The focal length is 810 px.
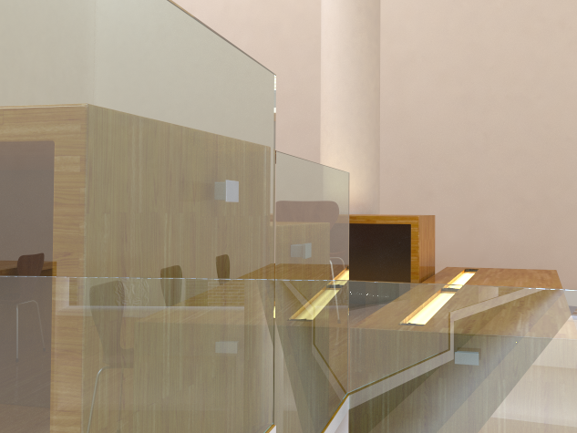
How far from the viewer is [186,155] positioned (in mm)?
1211

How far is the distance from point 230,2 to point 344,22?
2421mm

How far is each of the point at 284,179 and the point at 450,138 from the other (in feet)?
18.0

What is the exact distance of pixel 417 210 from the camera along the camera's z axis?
23.6ft

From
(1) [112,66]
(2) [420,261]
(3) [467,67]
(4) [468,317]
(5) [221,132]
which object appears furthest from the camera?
(3) [467,67]

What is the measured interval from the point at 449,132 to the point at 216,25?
2.48 meters

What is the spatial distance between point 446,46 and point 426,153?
969mm

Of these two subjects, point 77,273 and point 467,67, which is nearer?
point 77,273

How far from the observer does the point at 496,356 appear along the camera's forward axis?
2.64 metres

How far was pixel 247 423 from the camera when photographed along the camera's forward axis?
157 cm

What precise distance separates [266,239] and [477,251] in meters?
5.62

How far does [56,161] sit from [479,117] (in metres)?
6.55

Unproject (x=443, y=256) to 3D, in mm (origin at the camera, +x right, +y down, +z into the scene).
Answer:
(1365, 351, 7139)

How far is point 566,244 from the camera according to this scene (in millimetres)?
6839

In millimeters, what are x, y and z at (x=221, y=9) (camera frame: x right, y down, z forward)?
(-643, -2000, 7736)

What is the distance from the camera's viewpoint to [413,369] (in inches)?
108

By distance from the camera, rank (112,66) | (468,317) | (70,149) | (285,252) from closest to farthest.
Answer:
(70,149) → (112,66) → (285,252) → (468,317)

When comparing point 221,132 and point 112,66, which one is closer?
point 112,66

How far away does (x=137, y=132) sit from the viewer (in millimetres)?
1029

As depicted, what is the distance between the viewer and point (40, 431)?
81 cm

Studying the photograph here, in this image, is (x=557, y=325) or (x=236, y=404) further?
(x=557, y=325)

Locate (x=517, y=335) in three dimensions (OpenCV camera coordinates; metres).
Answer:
(0.73, 0.38, 2.61)

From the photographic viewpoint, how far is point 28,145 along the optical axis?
0.77 meters
